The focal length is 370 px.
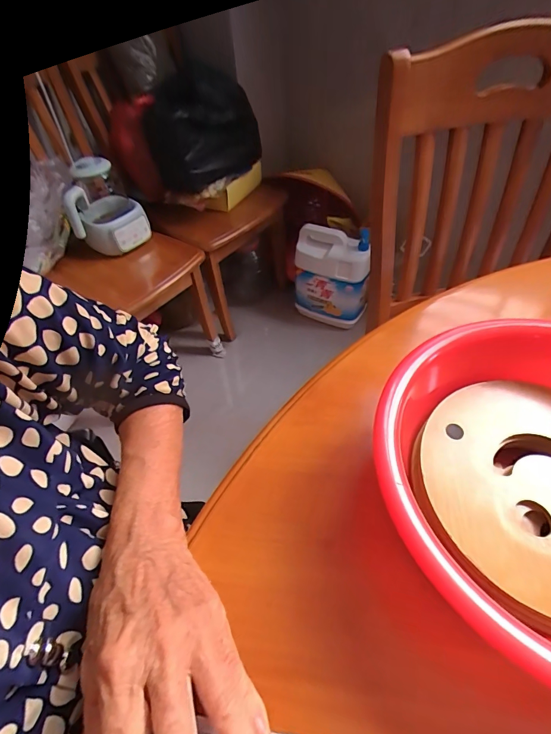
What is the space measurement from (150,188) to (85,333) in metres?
1.091

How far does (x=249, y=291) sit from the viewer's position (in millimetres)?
1527

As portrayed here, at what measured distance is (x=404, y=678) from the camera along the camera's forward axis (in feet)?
0.700

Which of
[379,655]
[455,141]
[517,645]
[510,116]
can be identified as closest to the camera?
[517,645]

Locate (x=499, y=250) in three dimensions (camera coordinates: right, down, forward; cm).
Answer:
(57.2, -29.9, 95.8)

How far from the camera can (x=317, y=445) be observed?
315mm

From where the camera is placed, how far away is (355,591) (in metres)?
0.243

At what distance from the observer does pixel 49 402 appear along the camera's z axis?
27.6 centimetres

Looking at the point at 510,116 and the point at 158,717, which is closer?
the point at 158,717

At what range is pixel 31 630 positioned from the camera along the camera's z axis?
0.666 feet

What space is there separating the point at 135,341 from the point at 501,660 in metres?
0.339

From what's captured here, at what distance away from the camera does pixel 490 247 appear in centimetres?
96.9

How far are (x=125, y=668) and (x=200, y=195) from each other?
46.60 inches

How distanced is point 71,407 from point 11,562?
131 mm

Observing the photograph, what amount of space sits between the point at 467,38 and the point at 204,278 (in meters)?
0.829

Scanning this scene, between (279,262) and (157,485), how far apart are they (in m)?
1.289

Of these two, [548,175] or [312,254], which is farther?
[312,254]

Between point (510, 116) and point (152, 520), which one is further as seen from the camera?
point (510, 116)

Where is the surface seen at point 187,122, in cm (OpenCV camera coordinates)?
(-24.3, -67.1, 103.0)

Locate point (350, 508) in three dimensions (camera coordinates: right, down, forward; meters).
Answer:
(0.056, 0.105, 0.279)

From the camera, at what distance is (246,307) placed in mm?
1529

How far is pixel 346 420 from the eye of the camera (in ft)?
1.080

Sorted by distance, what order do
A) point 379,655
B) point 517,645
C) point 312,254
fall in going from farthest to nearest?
1. point 312,254
2. point 379,655
3. point 517,645
